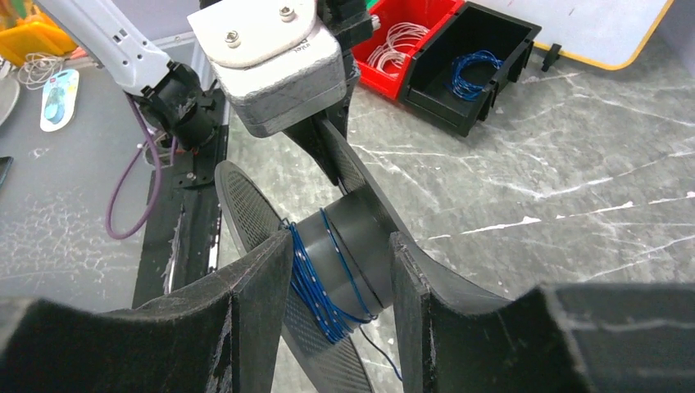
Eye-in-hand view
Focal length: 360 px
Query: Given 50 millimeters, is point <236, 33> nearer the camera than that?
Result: no
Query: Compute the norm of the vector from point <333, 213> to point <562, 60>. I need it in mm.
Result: 520 millimeters
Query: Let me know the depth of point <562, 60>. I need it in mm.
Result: 554 millimeters
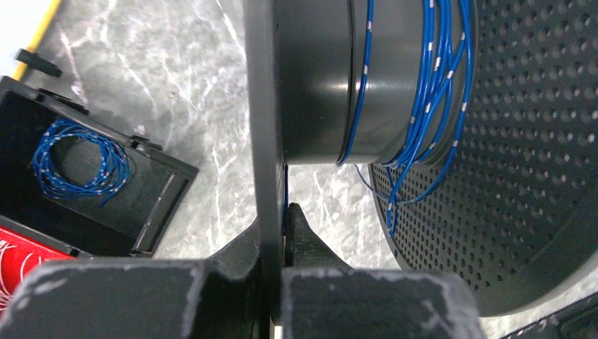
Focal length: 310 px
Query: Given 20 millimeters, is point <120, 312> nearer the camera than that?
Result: no
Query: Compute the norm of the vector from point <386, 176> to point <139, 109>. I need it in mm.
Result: 305 millimeters
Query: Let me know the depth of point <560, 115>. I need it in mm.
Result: 75 millimeters
